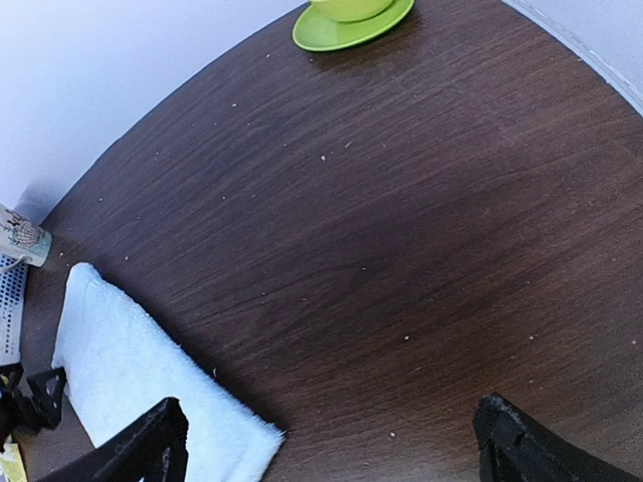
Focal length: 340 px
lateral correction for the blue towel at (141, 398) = left
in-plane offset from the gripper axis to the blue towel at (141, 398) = 17.2 cm left, 15.0 cm down
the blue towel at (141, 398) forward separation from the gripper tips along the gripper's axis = 11.4 cm
